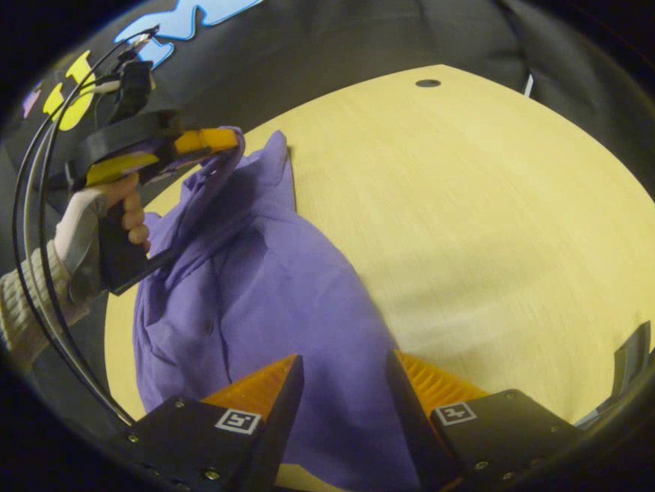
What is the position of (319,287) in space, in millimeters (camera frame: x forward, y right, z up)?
(204, -7, -40)

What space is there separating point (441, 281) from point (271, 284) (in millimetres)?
160

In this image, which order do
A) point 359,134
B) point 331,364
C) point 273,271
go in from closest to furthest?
point 331,364
point 273,271
point 359,134

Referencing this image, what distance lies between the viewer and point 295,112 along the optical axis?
1.654 ft

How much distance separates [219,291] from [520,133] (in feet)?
1.501

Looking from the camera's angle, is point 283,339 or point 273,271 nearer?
point 283,339

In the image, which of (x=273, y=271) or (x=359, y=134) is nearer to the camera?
(x=273, y=271)

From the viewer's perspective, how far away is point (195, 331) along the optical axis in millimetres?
228

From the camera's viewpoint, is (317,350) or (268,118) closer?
(317,350)

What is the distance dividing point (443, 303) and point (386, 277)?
5.5 centimetres

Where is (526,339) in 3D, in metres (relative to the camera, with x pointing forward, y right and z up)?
(0.118, 0.145, -0.078)

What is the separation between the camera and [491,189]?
0.636ft

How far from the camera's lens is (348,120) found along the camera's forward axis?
38.0 centimetres

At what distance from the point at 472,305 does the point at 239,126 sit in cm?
64.6

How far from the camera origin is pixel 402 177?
0.825 ft

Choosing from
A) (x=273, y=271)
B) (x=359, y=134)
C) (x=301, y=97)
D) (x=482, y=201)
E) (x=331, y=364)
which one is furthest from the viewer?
(x=301, y=97)

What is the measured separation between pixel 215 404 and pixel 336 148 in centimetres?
36.8

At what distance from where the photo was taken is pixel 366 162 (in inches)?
11.47

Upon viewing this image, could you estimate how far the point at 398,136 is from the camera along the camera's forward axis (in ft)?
0.975

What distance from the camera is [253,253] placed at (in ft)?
0.890

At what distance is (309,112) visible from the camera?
0.473 metres

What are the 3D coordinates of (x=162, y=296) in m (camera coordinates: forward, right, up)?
(0.279, -0.237, -0.081)

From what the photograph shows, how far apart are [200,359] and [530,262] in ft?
1.108
